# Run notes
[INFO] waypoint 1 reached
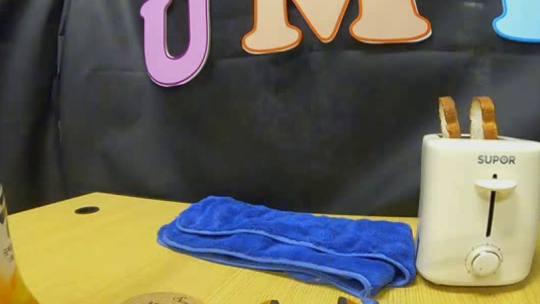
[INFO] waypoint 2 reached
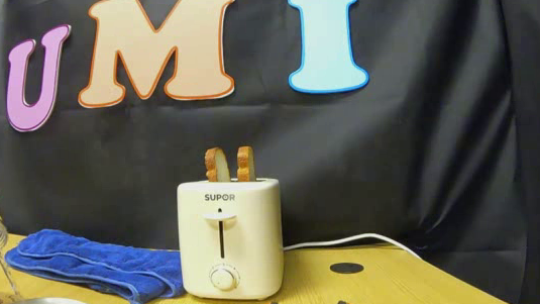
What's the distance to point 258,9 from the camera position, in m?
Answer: 0.747 m
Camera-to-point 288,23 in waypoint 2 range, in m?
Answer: 0.743 m
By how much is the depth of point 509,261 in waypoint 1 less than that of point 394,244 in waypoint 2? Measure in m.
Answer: 0.371 m
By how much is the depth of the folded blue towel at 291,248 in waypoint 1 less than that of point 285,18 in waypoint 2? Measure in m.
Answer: 0.375 m
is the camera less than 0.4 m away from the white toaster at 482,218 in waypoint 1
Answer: yep
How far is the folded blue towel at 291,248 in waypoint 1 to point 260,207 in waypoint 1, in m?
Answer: 0.161 m
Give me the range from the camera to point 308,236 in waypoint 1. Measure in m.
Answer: 0.394 m
